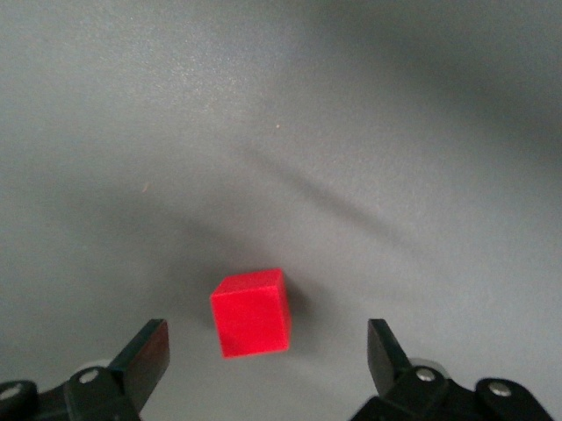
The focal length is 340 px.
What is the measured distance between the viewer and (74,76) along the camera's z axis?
20.7 centimetres

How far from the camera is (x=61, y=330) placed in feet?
0.709

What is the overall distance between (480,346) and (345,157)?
0.144m

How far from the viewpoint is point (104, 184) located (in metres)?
0.210

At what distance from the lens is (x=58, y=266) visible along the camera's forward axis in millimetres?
214

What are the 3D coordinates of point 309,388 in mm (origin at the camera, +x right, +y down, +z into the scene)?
(17, 111, 213)

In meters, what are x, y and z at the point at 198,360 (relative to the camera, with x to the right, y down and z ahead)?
(-0.054, 0.094, 0.214)

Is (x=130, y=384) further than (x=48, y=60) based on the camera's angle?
No

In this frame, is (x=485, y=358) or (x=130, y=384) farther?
(x=485, y=358)

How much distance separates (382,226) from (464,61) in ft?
0.359

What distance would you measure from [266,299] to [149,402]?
117 mm

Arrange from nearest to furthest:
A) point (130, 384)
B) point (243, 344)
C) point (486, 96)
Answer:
1. point (130, 384)
2. point (243, 344)
3. point (486, 96)

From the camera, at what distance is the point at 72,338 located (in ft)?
0.709

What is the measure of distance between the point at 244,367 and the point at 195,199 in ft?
0.362

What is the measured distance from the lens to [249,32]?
203 mm

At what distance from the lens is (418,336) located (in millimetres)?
209

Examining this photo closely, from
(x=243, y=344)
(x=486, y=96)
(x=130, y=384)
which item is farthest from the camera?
(x=486, y=96)

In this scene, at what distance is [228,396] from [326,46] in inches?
8.86

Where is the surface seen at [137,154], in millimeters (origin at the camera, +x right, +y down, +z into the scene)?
(-90, -35, 209)

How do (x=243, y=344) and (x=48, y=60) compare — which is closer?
(x=243, y=344)

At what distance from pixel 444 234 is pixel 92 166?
8.68 inches

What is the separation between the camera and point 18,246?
0.703 ft

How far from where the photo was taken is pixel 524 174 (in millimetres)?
202
